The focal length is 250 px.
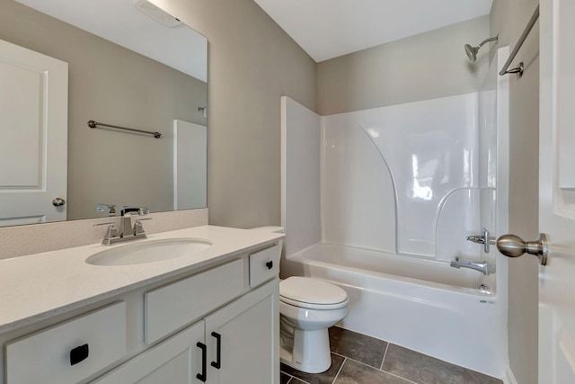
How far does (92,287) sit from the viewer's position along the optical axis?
57 centimetres

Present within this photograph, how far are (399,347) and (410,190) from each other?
133cm

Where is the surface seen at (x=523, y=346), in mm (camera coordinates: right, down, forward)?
(1162, 762, 1221)

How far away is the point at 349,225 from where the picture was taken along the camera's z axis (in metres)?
2.65

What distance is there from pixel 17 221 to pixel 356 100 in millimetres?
2645

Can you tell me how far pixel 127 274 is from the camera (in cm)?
65

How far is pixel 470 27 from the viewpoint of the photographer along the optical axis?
2.10 metres

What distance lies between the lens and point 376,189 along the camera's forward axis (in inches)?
98.7

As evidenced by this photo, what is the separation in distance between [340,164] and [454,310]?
1.62 meters

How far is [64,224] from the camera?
0.93 meters

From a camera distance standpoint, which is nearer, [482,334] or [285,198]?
[482,334]

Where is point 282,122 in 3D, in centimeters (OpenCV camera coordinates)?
(-4, -60, 216)

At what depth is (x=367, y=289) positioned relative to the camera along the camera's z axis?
5.96 feet

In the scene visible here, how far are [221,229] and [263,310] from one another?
466mm

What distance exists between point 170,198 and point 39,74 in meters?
0.67

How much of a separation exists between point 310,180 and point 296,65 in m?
1.14

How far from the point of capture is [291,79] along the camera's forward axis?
2.34 m

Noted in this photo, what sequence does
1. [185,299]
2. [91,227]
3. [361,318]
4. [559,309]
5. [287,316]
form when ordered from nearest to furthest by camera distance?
1. [559,309]
2. [185,299]
3. [91,227]
4. [287,316]
5. [361,318]

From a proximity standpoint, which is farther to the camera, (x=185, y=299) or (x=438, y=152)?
(x=438, y=152)

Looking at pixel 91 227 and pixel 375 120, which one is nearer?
pixel 91 227

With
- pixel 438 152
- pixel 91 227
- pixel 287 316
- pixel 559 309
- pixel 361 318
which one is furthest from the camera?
pixel 438 152

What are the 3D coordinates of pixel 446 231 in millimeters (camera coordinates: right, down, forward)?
(1422, 353, 2209)

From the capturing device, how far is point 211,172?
153 cm
